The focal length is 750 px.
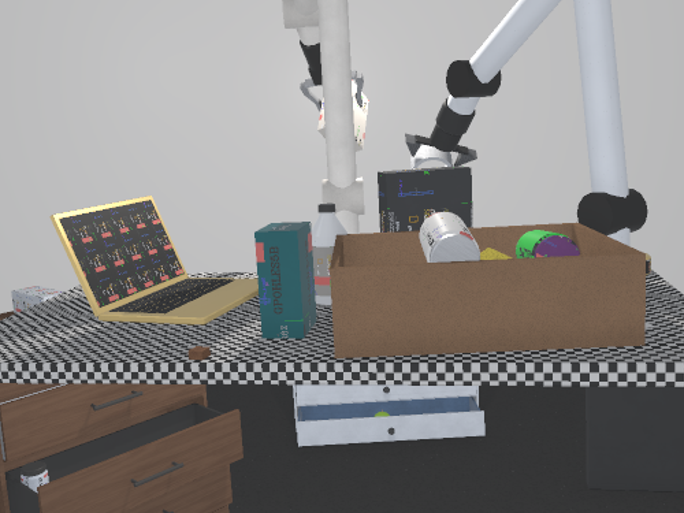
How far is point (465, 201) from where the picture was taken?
137.8 cm

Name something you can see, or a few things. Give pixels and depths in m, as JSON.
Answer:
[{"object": "box", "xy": [286, 279], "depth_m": 1.079}, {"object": "jar", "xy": [448, 240], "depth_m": 0.994}, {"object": "laptop", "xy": [141, 267], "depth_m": 1.408}]

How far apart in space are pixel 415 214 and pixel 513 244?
19.7 cm

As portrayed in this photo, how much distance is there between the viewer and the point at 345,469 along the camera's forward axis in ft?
9.003

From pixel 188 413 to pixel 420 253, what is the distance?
4.020ft

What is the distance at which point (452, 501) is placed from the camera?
2.485 metres

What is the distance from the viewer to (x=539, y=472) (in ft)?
8.707

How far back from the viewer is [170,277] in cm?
147.9

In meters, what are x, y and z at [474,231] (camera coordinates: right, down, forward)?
(0.218, -0.041, 1.248)

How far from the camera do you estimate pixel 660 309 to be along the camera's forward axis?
3.762ft

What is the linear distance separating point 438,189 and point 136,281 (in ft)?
1.902

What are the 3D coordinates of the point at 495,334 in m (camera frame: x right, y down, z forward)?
(0.199, 0.101, 0.980)

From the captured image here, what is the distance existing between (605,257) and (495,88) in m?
0.652

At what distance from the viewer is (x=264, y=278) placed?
3.556 feet

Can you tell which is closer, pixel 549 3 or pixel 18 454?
pixel 549 3

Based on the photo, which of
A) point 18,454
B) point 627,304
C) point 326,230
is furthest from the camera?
point 18,454

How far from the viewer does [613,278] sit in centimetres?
96.3

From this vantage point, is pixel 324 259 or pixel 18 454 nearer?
pixel 324 259
